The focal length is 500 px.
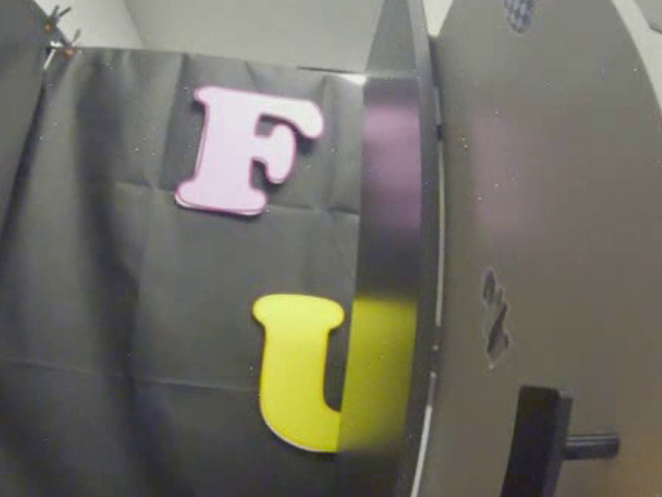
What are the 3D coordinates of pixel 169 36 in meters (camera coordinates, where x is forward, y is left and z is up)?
(2.587, 0.886, 1.478)

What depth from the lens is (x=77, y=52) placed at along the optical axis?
1.019 metres

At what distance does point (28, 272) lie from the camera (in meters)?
0.771

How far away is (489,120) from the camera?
33.8cm

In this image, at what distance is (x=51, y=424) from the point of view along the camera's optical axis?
687 mm

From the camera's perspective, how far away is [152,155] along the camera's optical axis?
966 millimetres

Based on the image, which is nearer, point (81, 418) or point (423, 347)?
point (423, 347)

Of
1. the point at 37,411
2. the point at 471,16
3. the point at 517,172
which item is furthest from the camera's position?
the point at 37,411

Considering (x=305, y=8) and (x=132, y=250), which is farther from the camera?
(x=305, y=8)

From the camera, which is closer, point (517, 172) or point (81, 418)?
point (517, 172)

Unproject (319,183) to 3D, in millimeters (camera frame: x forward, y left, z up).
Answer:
(1072, 22, 163)

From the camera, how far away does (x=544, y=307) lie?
0.243 m

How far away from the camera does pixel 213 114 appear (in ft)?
3.441

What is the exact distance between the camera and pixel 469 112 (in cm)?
37.6

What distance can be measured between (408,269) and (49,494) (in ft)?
2.407

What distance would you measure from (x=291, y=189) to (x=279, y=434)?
1.866ft

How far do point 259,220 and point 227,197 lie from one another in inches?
3.37

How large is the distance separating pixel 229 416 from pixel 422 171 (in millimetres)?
638

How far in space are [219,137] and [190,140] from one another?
2.53 inches

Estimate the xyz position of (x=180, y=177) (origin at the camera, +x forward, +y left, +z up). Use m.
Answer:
(0.968, 0.305, 0.172)

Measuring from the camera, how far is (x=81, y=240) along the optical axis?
0.839m

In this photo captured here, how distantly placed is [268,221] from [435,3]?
2.073 ft

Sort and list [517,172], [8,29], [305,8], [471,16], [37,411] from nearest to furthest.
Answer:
[517,172] < [471,16] < [37,411] < [8,29] < [305,8]
